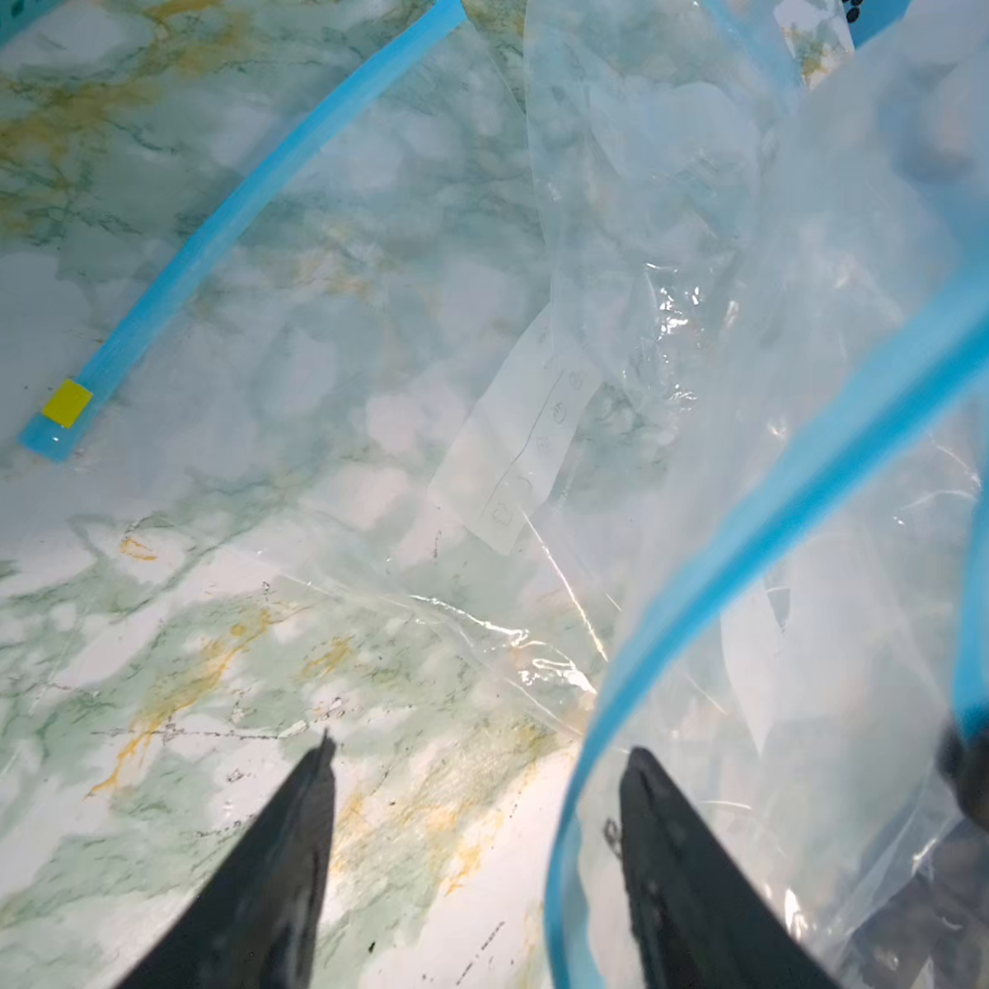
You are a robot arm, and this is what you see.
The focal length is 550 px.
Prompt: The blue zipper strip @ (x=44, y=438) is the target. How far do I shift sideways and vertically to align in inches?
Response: Shift it 5.8 in to the left and 0.4 in up.

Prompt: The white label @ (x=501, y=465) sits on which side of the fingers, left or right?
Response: Pretty sure it's right.

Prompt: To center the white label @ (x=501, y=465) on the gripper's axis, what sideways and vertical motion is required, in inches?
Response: The sideways and vertical offset from the gripper's axis to the white label @ (x=501, y=465) is 0.7 in to the right and 1.5 in down.

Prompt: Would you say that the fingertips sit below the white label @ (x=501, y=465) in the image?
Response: Yes.

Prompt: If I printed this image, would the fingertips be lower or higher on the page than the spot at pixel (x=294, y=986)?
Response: The fingertips are higher in the image.

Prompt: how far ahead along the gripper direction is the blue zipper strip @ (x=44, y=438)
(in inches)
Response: About 4.5 in, forward only.

